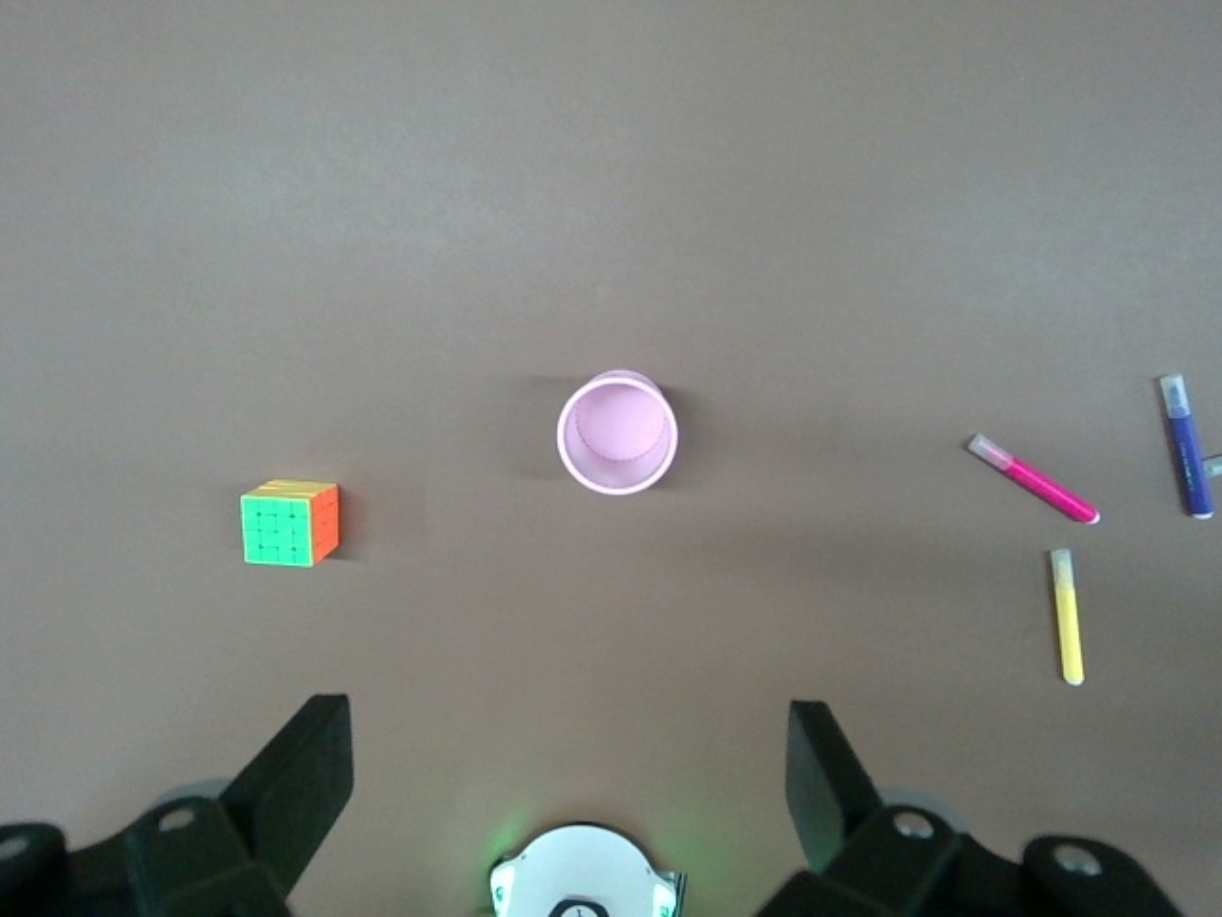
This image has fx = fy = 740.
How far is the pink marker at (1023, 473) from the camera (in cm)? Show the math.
Physical size ~ 13.4 cm
Edges: (973, 440), (1096, 521)
Size in pixels = sqrt((1096 - 973)**2 + (521 - 440)**2) = 147 px
Distance from the camera = focal length * physical size / size in pixels = 740 * 13.4 / 147 = 67.5 cm
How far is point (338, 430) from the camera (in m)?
0.665
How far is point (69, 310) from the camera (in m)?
0.651
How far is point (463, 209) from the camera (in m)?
0.620
